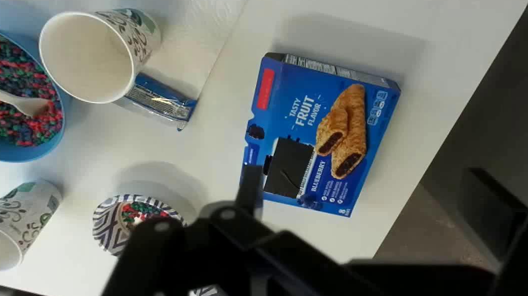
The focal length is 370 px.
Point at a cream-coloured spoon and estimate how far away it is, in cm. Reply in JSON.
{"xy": [30, 106], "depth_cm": 44.6}
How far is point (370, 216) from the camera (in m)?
0.56
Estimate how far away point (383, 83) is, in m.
0.44
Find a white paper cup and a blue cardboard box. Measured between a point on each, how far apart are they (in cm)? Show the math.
White paper cup: pixel (98, 45), depth ≈ 41.5 cm
Blue cardboard box: pixel (322, 108), depth ≈ 43.5 cm
Difference across the image ≈ 26.5 cm
Depth difference = 43.5 - 41.5 = 2.0 cm
Total distance = sqrt(difference across the image^2 + depth difference^2) = sqrt(26.5^2 + 2.0^2) = 26.6 cm
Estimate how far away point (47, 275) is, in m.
0.66
